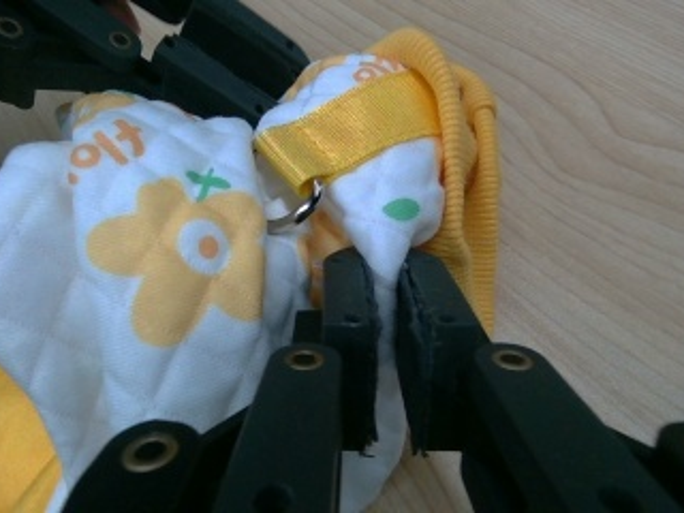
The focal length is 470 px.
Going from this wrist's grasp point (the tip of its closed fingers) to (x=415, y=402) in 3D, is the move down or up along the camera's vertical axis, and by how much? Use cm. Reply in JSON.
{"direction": "down", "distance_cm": 1.8}

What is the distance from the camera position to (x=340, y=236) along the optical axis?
89 mm

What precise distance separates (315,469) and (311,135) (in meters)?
0.070

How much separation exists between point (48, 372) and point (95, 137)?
0.145ft

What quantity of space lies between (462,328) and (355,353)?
17 millimetres

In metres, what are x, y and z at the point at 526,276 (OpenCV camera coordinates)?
(0.056, 0.006, 0.140)

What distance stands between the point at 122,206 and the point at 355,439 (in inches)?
2.30

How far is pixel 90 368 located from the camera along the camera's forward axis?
0.280 ft

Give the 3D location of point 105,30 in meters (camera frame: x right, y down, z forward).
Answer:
(-0.058, -0.055, 0.112)

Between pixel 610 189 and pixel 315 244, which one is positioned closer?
pixel 315 244

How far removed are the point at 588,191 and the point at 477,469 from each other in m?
0.115

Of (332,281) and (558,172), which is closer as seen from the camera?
(332,281)

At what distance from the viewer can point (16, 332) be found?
0.271 feet

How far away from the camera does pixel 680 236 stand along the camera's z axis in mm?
137

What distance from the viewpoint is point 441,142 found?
0.341ft

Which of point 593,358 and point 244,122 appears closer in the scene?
point 244,122

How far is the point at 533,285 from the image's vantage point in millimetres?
139

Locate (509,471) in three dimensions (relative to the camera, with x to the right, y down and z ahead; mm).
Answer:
(19, 25, 54)

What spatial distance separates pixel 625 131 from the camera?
15.9 cm

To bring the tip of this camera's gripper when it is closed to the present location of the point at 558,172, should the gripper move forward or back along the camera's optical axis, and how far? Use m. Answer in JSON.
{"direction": "forward", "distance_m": 0.043}

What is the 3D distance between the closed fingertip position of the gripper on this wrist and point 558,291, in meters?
0.060

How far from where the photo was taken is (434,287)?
7.9 centimetres

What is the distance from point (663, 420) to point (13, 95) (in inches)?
7.04

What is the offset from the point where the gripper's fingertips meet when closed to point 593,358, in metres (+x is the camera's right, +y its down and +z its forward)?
(0.060, 0.021, 0.013)

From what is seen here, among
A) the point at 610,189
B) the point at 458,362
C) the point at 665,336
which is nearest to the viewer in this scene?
the point at 458,362

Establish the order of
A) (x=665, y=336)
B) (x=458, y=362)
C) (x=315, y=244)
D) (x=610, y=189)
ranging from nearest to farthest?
(x=458, y=362), (x=315, y=244), (x=665, y=336), (x=610, y=189)

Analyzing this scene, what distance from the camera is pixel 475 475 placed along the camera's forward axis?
0.067 m
